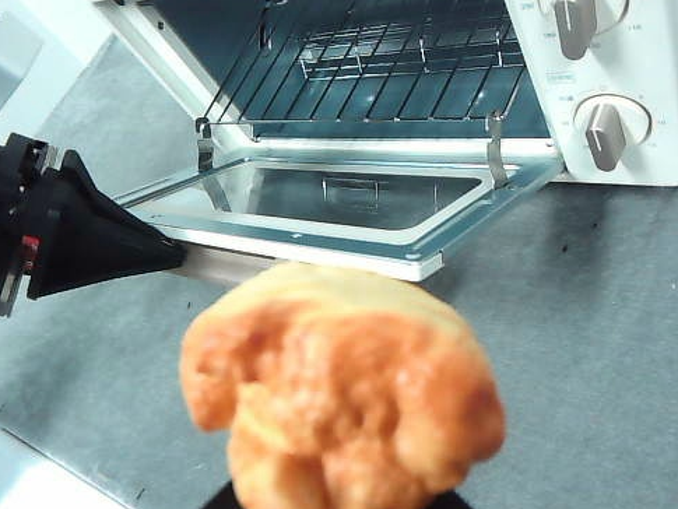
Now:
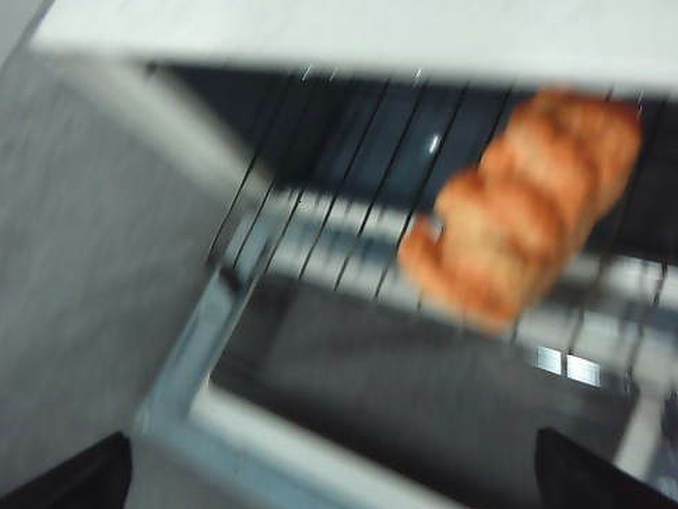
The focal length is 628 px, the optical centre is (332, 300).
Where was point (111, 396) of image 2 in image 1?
[124, 312]
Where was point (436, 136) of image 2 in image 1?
[371, 93]
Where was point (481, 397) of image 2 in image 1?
hidden
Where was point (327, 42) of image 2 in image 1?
out of view
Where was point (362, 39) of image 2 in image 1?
out of view
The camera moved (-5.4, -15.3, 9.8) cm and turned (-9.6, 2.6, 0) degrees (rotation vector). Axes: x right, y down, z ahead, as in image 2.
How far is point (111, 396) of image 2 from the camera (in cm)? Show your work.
Match in image 1: (124, 312)
Lens distortion: small
Without the rotation = (124, 312) rotated by (9.6, -2.6, 0) degrees = (89, 205)
Parallax in y = 205 - 396 = -191 px
Pixels from centre = 205 - 300 = -95 px
Depth = (focal length × move down - pixels from centre × move ahead) / parallax = (628 × (-15.3) - (-95) × 9.8) / (-191) = (-9608.4 - (-931)) / (-191) = -8677.4 / (-191) = 45.4 cm
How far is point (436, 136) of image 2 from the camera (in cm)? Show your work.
Match in image 1: (371, 93)
Lens distortion: small
Without the rotation = (371, 93) rotated by (9.6, -2.6, 0) degrees = (344, -31)
Parallax in y = -31 - 136 = -167 px
Pixels from centre = -31 - 300 = -331 px
Depth = (focal length × move down - pixels from centre × move ahead) / parallax = (628 × (-15.3) - (-331) × 9.8) / (-167) = (-9608.4 - (-3243.8)) / (-167) = -6364.6 / (-167) = 38.1 cm
